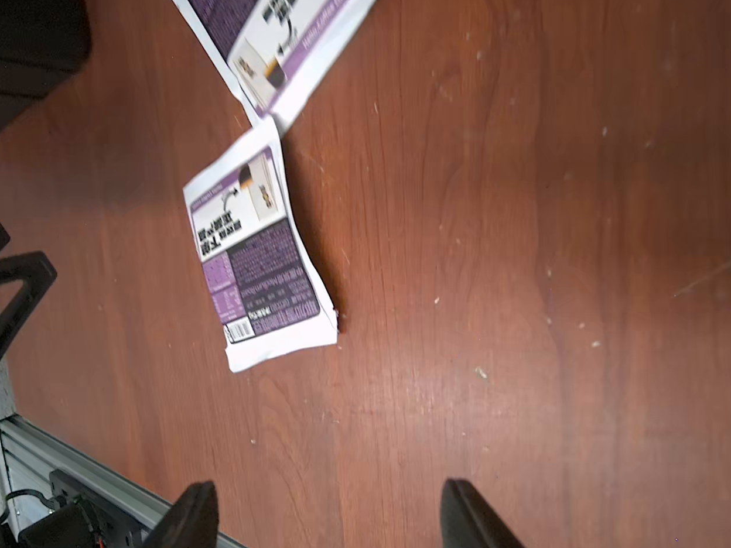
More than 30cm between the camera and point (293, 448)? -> no
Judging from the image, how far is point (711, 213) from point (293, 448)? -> They're about 22.9cm apart.
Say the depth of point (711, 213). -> 13.9cm or so.
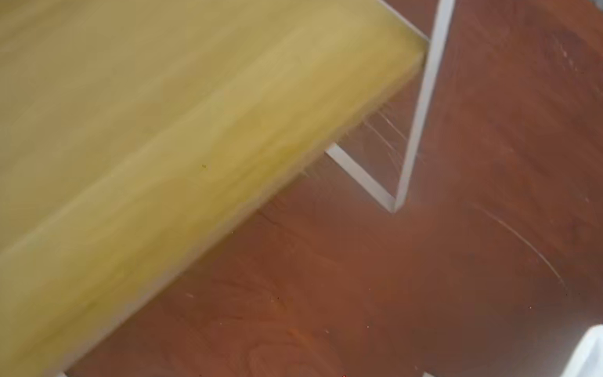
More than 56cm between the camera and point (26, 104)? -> no
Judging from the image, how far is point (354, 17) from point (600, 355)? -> They're about 21.4cm apart.
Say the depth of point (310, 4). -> 33.0cm or so.
